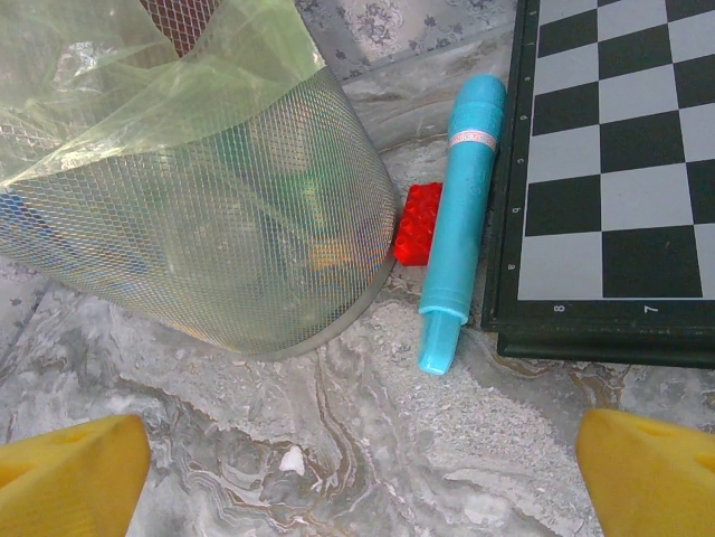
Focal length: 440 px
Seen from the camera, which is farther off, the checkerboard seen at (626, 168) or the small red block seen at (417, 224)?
the small red block
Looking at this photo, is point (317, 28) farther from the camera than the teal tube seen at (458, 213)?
yes
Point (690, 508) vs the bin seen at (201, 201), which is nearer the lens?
point (690, 508)
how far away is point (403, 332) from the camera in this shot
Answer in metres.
0.309 metres
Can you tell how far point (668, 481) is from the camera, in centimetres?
6.8 centimetres
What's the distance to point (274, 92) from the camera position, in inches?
8.5 inches
